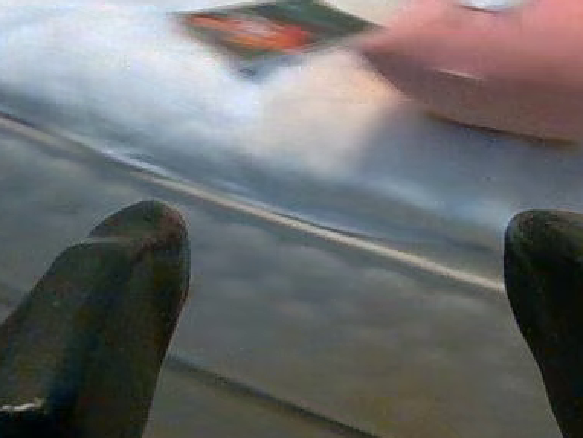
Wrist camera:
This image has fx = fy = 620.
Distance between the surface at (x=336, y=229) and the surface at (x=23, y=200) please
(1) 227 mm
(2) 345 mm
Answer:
(2)
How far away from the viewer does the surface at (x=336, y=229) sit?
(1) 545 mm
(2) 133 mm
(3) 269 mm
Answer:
(1)
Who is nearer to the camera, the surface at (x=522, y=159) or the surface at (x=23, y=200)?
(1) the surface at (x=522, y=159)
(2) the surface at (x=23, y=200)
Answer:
(1)
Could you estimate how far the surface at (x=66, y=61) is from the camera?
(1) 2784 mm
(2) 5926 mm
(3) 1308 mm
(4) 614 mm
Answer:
(4)
